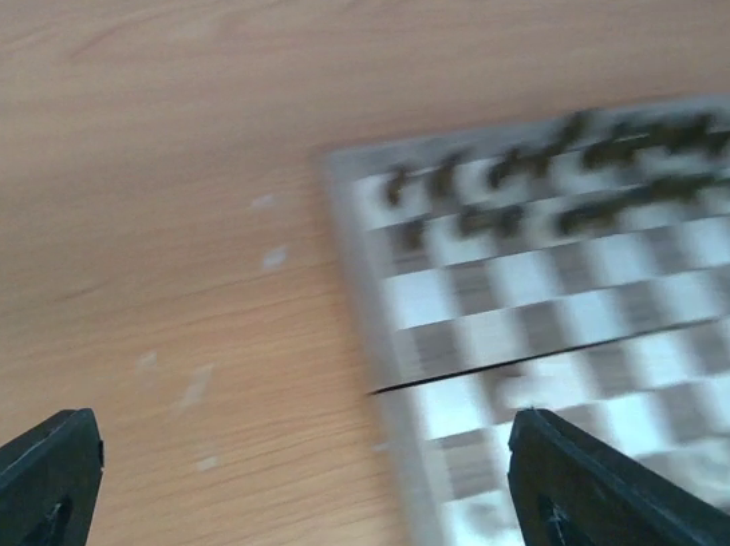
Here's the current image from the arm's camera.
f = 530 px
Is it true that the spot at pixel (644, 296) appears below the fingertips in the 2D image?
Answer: No.
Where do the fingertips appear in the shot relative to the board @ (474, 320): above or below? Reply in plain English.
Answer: In the shot, the fingertips are below the board @ (474, 320).
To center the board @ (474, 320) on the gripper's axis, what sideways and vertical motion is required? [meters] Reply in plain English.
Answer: Move 0.092 m to the right and 0.082 m down.
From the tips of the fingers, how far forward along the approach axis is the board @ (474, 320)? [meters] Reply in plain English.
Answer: Around 0.172 m forward.
